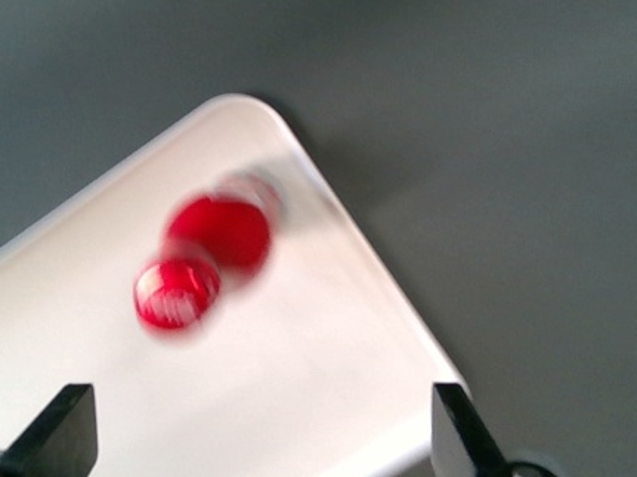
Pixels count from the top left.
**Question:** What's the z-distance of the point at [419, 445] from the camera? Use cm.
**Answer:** 40.0cm

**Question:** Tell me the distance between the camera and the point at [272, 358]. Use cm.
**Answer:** 38.6cm

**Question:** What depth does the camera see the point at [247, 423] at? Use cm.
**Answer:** 39.7cm

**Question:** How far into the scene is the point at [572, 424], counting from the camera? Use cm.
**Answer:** 40.0cm

